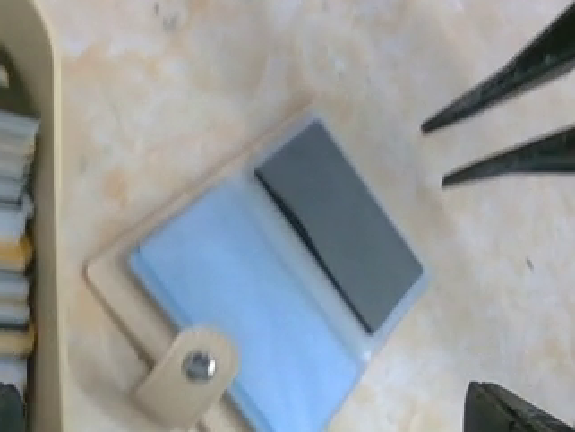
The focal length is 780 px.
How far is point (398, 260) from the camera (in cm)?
35.2
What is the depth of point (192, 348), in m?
0.247
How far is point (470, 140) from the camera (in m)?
0.442
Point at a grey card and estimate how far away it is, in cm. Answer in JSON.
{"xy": [314, 185], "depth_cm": 33.3}
